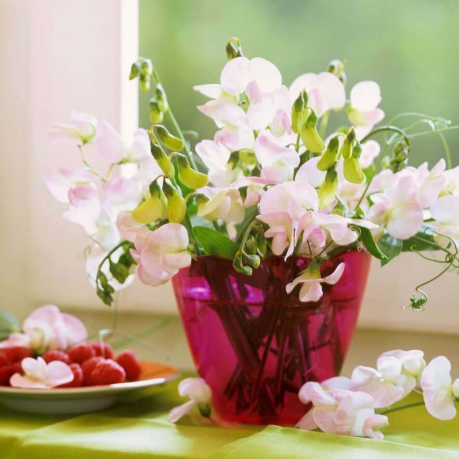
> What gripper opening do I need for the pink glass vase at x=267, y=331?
0.097 m.
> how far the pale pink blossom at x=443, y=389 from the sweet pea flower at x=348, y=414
0.052 m.
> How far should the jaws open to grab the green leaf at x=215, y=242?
0.013 m.
